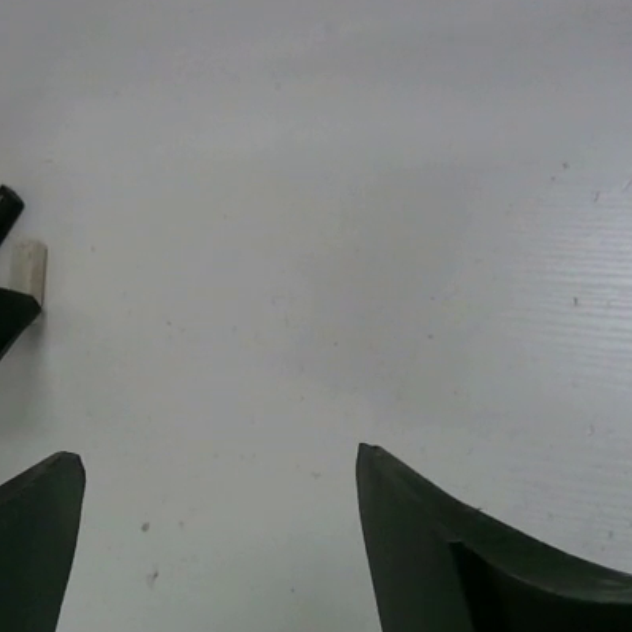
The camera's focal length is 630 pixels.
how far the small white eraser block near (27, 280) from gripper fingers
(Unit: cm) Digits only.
30.3
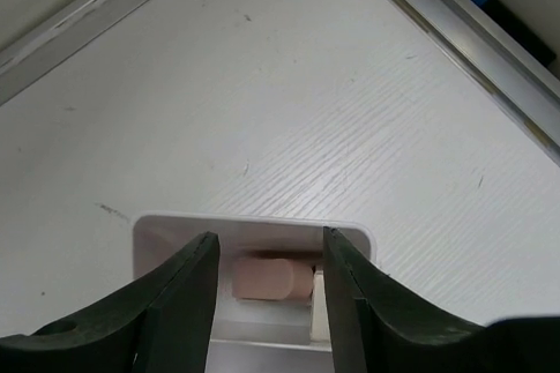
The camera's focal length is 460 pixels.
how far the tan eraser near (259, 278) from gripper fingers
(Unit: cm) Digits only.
11.2
